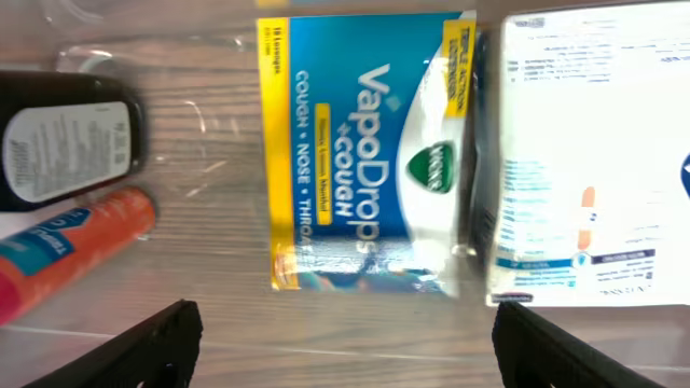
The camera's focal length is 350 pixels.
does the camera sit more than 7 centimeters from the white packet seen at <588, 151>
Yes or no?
yes
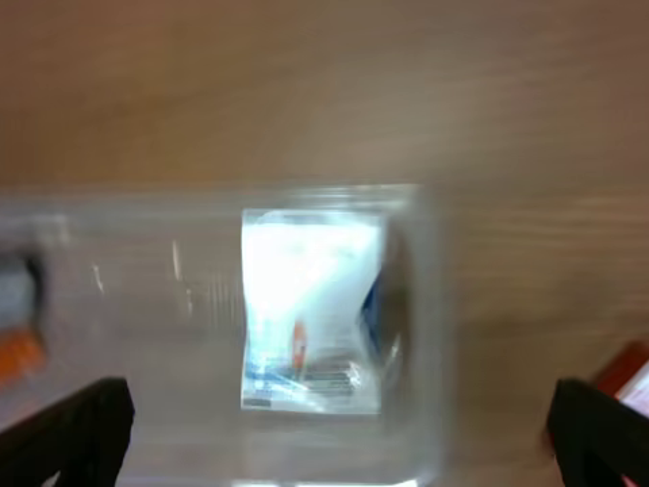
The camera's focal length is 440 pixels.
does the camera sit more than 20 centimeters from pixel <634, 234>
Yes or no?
yes
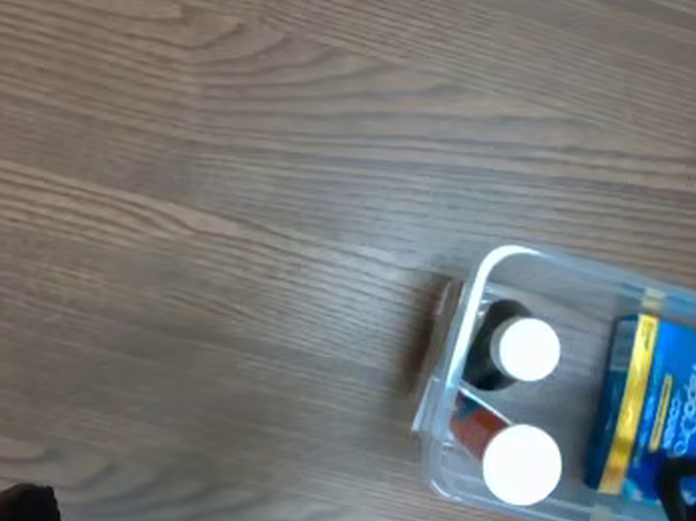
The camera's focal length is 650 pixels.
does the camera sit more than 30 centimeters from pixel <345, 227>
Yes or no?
yes
